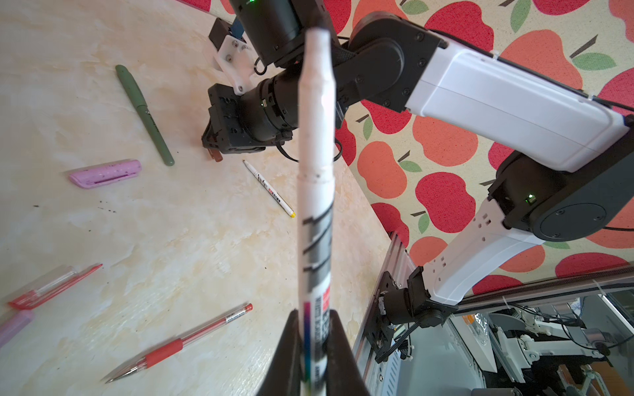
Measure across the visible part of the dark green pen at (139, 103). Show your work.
Physical size ≈ 14.0 cm
Edge pixels: (119, 64), (172, 165)
Size in the image = √((172 - 119)² + (165 - 64)²) = 114 px
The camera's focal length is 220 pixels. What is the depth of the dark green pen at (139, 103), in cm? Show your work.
Depth = focal length · physical size / size in the image = 220 · 14.0 / 114 = 27.0 cm
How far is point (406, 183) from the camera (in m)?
0.712
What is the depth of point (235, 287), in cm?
28.5
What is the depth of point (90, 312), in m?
0.187
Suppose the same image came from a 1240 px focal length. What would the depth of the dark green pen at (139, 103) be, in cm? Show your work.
Depth = focal length · physical size / size in the image = 1240 · 14.0 / 114 = 152.3 cm
